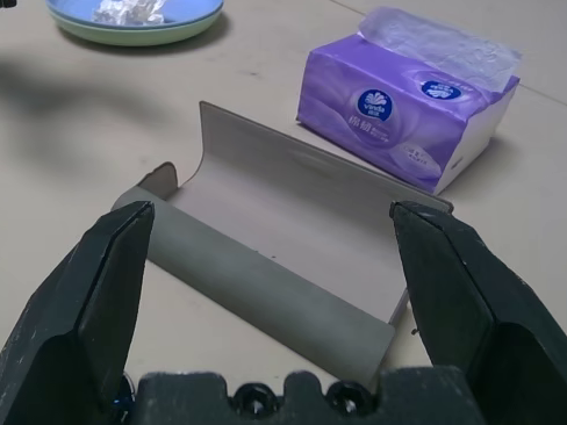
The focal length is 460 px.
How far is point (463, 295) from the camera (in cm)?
8.7
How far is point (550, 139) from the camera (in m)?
0.369
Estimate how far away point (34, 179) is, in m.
0.290
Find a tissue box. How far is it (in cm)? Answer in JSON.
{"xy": [397, 112], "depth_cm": 29.3}
